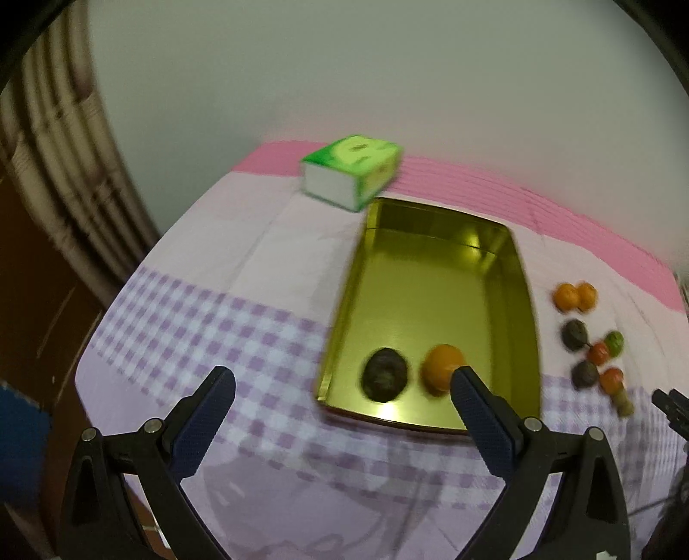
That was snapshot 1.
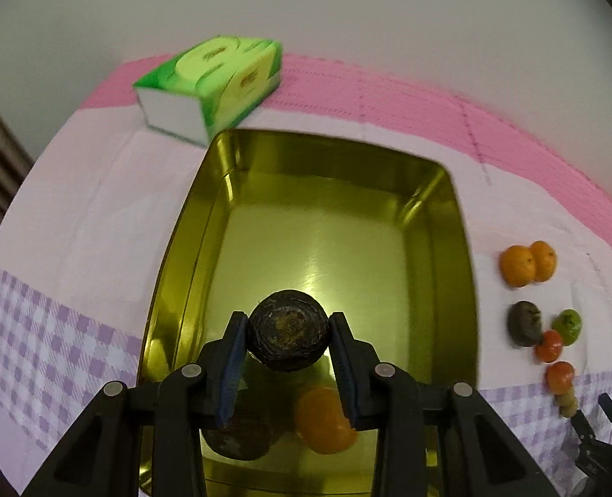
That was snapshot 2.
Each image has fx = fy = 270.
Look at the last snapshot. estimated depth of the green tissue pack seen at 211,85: 18 cm
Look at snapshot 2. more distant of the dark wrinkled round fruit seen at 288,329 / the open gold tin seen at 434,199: the open gold tin
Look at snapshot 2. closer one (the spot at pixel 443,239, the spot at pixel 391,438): the spot at pixel 391,438
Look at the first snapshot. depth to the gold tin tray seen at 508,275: 26 cm
